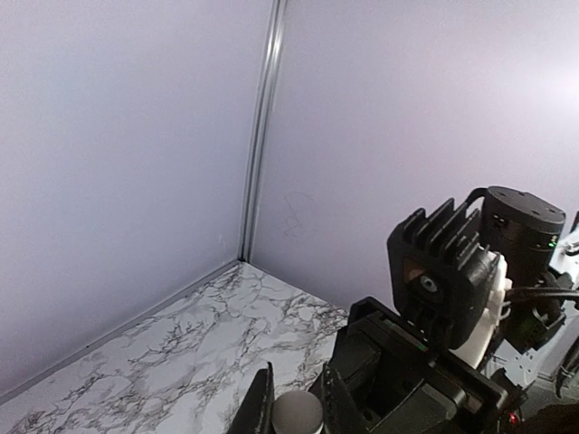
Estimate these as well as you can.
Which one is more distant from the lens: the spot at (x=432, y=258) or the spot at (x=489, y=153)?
spot at (x=489, y=153)
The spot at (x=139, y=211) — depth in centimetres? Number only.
56.3
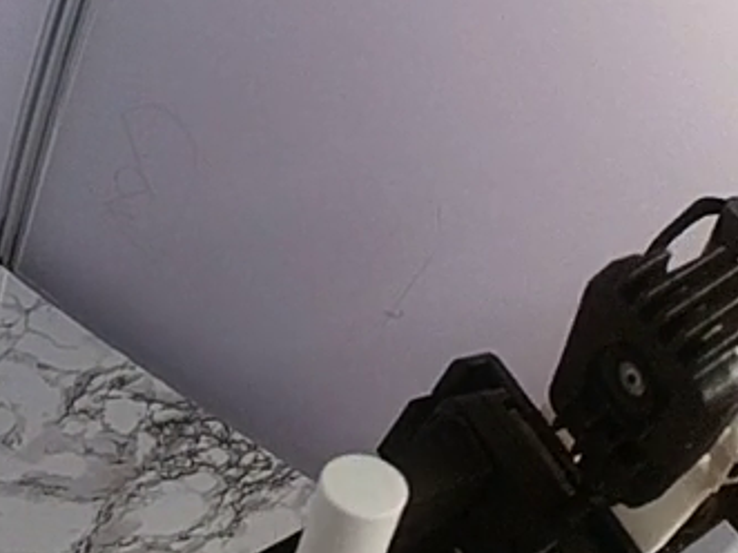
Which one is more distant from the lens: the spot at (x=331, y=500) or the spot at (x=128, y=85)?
spot at (x=128, y=85)
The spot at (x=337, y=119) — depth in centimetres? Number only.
68.4
